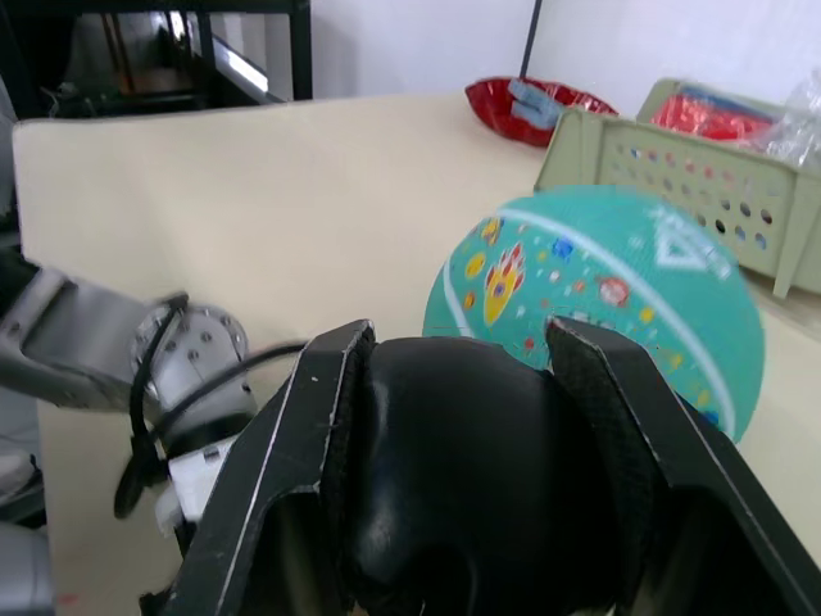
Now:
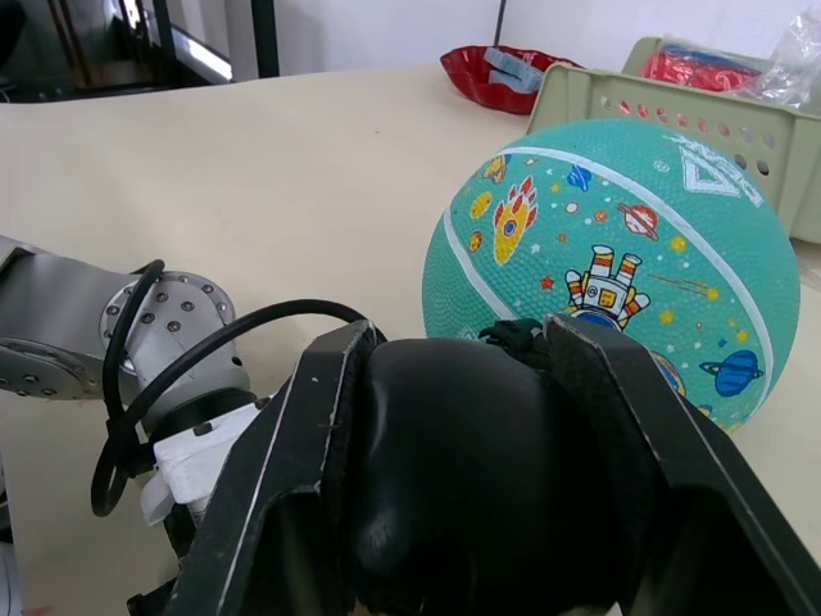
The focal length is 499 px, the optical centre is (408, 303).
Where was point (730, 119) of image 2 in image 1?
[736, 170]
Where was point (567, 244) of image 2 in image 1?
[548, 309]
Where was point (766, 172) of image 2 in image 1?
[769, 220]
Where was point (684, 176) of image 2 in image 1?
[656, 252]
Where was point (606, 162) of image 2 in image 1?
[588, 234]
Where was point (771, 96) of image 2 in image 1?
[778, 149]
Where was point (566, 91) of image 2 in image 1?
[579, 136]
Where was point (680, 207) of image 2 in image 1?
[651, 280]
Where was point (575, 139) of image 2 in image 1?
[565, 207]
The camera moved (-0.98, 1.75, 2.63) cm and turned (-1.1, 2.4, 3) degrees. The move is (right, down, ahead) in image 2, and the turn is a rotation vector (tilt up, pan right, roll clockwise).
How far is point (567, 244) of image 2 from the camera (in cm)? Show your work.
In image 1: (548, 309)
Lens distortion: small
Without the rotation = (548, 309) rotated by (1.1, -2.4, -3) degrees = (526, 293)
Disparity in y = 293 - 244 = 49 px
Pixels from centre = 293 - 303 = -10 px
Depth = (focal length · move down - pixels from centre · move ahead) / disparity = (499 · 1.75 - (-10) · 2.63) / 49 = (873.25 - (-26.3)) / 49 = 899.55 / 49 = 18.4 cm
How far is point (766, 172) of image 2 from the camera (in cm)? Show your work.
In image 1: (769, 220)
Lens distortion: too large to triangulate
Estimated depth ≈ 45.0 cm
